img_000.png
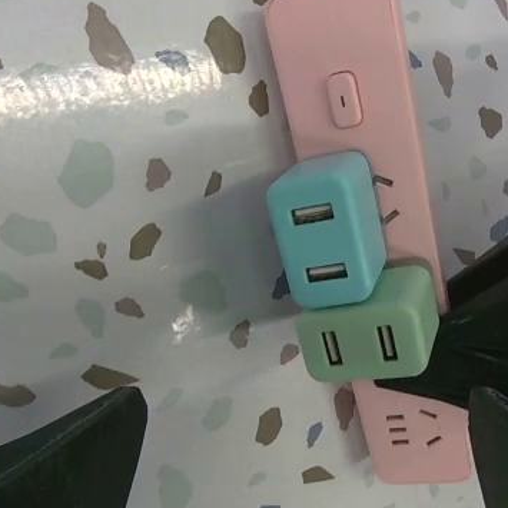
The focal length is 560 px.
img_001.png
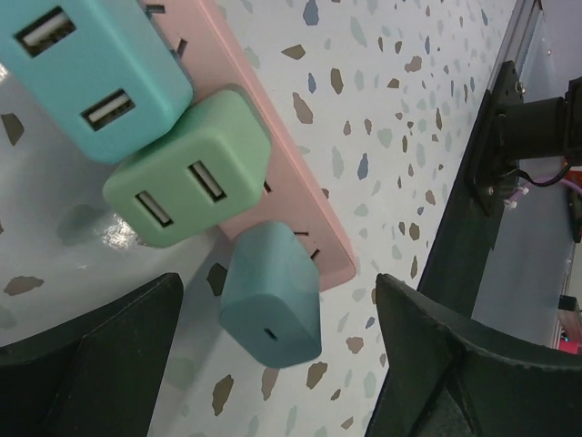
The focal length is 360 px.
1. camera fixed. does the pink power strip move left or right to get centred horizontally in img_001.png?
right
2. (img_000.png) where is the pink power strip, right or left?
right
